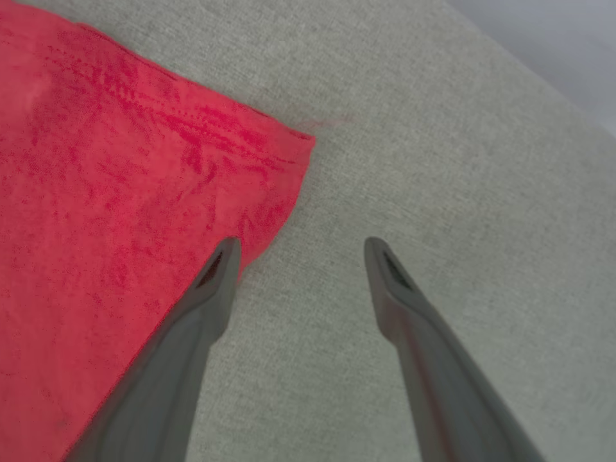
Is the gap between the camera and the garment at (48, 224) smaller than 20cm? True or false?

true

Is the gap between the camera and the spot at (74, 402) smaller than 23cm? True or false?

true

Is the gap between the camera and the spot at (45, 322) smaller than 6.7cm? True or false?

false

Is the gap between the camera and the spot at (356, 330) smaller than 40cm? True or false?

true

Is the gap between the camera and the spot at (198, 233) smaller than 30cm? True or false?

true

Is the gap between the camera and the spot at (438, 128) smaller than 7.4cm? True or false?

false

